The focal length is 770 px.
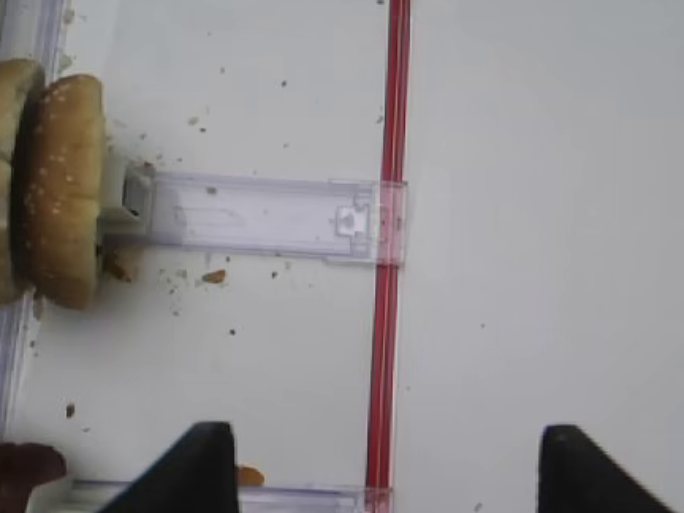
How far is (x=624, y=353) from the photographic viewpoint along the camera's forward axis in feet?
1.13

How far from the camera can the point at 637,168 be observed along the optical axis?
361 mm

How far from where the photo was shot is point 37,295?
13.72 inches

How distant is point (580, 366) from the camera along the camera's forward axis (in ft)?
1.12

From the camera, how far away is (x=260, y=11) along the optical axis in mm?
376

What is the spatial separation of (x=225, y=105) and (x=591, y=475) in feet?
0.99

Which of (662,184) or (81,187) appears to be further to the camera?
(662,184)

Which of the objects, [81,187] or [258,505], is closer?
[81,187]

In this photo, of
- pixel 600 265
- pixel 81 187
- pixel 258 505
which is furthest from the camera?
pixel 600 265

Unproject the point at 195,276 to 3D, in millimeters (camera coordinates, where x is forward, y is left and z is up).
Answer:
(350, 65, -9)

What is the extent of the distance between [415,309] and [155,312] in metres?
0.12

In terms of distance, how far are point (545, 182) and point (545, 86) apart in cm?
4.8

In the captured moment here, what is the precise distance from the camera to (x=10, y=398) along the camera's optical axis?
338 mm

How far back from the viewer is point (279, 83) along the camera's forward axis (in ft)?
1.21

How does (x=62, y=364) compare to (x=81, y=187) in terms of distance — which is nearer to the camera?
(x=81, y=187)

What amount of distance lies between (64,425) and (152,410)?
0.04 meters

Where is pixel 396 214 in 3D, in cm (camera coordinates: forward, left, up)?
(35.3, -2.5, 1.9)

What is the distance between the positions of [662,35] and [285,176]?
197 mm

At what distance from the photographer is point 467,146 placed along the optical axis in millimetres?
363

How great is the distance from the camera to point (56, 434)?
0.34 meters

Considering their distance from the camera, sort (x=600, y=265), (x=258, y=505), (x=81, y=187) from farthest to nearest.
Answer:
(x=600, y=265), (x=258, y=505), (x=81, y=187)

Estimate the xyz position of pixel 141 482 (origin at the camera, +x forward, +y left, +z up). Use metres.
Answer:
(0.098, 0.025, -0.028)

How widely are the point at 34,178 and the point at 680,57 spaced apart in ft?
0.97
